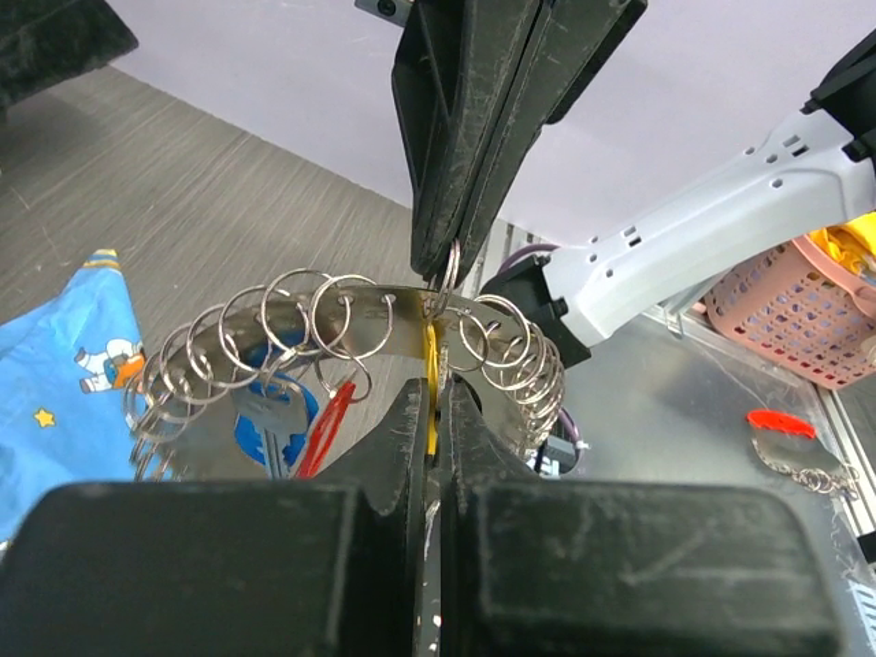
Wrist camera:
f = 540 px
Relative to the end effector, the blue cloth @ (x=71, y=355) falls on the left.
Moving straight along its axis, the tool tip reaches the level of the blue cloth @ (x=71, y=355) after 13.8 cm.
